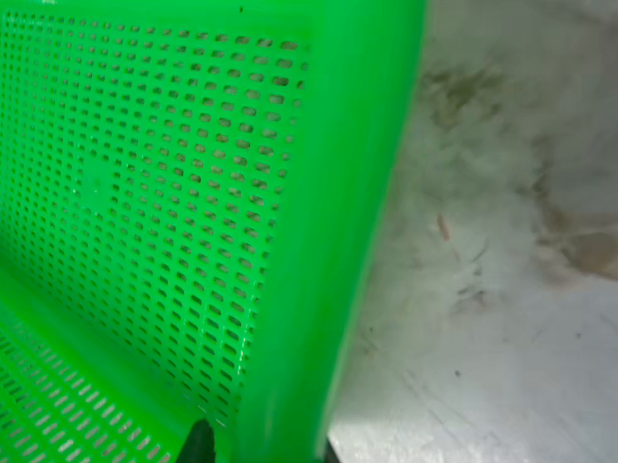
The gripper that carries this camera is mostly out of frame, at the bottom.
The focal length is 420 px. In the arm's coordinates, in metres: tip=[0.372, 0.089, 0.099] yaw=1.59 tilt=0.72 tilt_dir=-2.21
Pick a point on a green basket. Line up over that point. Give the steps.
Green basket: at (107, 36)
Spot straight below the gripper: (380, 335)
Error right in the image ≈ -0.144 m
Error up in the image ≈ 0.127 m
Image right, in the arm's axes = (cos(yaw), sin(yaw)) = (cos(1.59), sin(1.59)) = (-0.019, 1.000)
Image up, in the arm's axes = (-sin(yaw), cos(yaw)) = (-1.000, -0.019)
Move = error right × image right + error up × image up = -0.144 × (-0.019, 1.000) + 0.127 × (-1.000, -0.019) = (-0.124, -0.146) m
Target = tip + move = (0.372, 0.089) + (-0.124, -0.146) = (0.248, -0.057) m
Length of the move = √((-0.124)² + (-0.146)²) = 0.192 m
Lined up before moving (within 0.02 m)? 0.192 ≥ 0.02, so no
